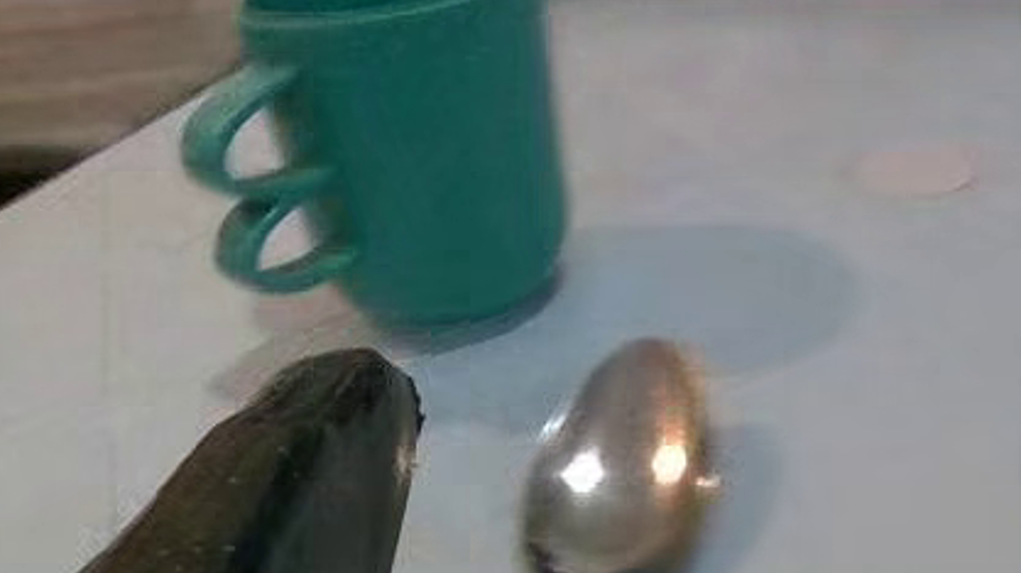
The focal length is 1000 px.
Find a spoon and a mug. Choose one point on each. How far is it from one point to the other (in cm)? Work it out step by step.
Spoon: at (618, 488), depth: about 20.4 cm
Mug: at (395, 72), depth: about 23.4 cm
Gap in the image plane: about 10.7 cm
Depth gap = 23.4 - 20.4 = 3.0 cm
Total distance = sqrt(gap in the image plane^2 + depth gap^2) = sqrt(10.7^2 + 3.0^2) = 11.1 cm
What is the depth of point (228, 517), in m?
0.067
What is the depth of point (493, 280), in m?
0.275
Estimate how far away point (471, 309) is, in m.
0.278
